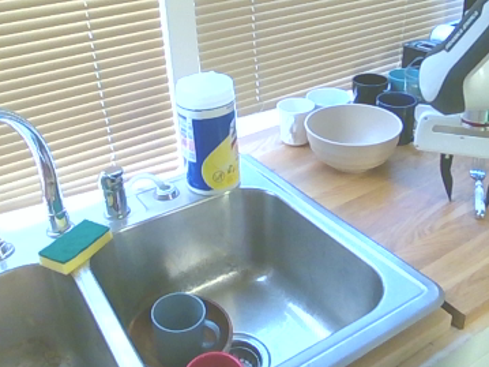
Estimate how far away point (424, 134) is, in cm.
92.2
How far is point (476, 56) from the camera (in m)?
0.653
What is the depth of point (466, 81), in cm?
70.5
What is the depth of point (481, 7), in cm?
63.0
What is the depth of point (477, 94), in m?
0.726
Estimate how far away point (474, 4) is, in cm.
64.3
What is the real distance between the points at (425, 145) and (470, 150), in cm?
7.1
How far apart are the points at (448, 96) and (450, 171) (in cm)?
26.2
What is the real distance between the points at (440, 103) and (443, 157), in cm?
22.7
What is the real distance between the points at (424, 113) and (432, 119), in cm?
1.6
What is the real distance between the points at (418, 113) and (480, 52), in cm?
28.7
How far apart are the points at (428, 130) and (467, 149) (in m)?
0.069
